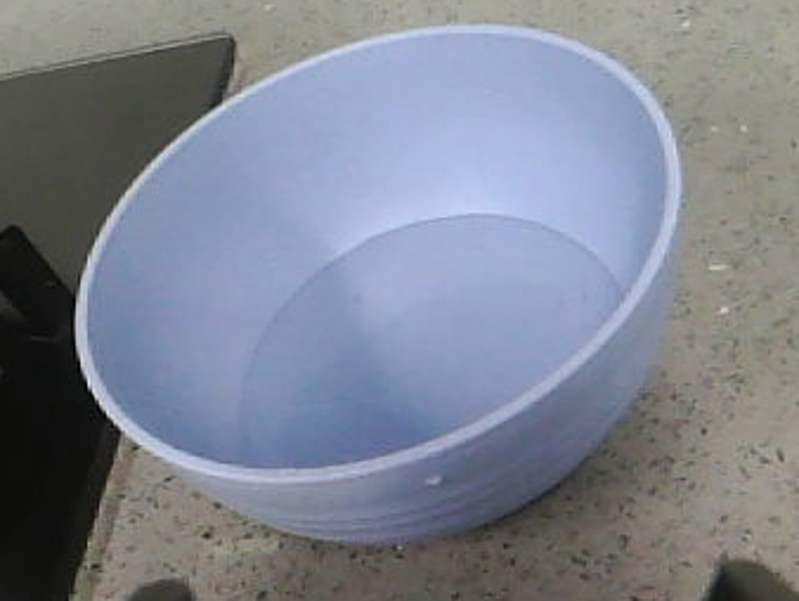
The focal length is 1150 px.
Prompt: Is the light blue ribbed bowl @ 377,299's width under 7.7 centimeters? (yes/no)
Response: no

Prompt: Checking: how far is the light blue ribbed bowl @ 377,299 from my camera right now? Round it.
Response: Its depth is about 0.34 meters.

